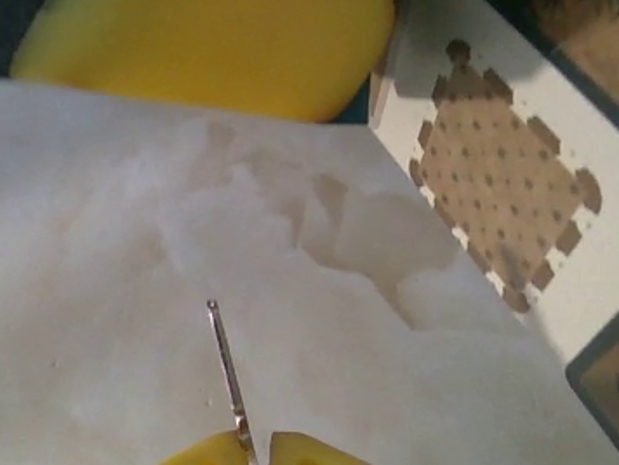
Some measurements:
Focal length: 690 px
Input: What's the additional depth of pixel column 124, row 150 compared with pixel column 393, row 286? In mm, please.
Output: The gap is 31mm.
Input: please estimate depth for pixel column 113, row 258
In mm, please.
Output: It's 176mm away.
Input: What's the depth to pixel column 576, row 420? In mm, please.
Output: Depth: 140mm.
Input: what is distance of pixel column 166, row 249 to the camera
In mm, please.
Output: The depth is 174mm.
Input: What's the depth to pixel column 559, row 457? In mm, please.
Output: The depth is 137mm.
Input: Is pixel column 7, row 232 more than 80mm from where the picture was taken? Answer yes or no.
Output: yes
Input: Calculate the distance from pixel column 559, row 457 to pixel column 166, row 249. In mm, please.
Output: Close to 100mm.
